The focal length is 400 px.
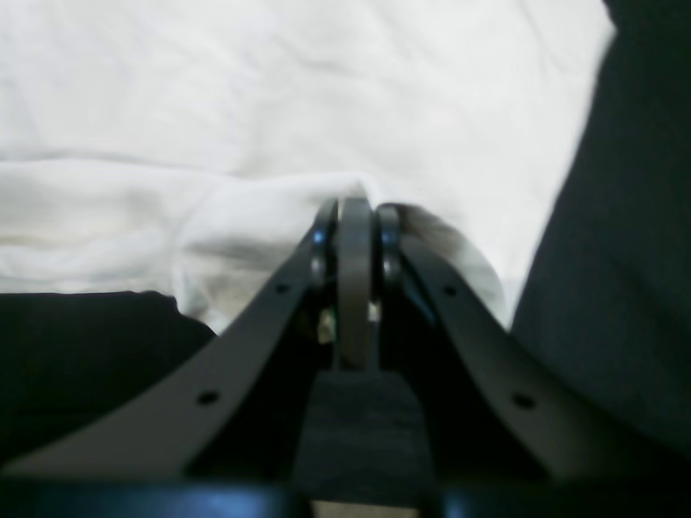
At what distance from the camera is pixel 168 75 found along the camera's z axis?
0.704 feet

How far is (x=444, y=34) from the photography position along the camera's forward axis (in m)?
0.184

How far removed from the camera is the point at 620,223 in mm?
187

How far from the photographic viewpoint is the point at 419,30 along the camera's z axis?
18.6 centimetres

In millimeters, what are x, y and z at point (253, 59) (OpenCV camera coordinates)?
(-47, -103, 206)

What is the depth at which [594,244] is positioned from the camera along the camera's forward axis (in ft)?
0.626

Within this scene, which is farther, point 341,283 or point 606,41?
point 606,41

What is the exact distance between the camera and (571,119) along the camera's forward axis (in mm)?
182

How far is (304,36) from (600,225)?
17.4 cm

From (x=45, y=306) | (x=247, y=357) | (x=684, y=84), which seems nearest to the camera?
(x=247, y=357)

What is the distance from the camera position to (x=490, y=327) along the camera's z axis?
7.2cm

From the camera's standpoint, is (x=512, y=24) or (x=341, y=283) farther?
(x=512, y=24)

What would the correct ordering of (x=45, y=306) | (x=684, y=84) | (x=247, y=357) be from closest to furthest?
(x=247, y=357) → (x=684, y=84) → (x=45, y=306)

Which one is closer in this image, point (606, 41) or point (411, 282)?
point (411, 282)

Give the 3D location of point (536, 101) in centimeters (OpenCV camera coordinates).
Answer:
(9.1, -7.5, 18.3)

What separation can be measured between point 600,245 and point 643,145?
0.165 feet

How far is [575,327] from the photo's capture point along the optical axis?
0.199 m

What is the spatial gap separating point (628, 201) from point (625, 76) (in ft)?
0.190

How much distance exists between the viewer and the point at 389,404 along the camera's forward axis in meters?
0.227

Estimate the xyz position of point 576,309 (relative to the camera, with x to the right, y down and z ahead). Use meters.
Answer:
(0.120, 0.026, 0.198)

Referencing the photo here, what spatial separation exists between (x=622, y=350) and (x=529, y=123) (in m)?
0.125

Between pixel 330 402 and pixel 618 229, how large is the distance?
18.1 centimetres

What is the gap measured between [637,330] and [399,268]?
0.173 meters
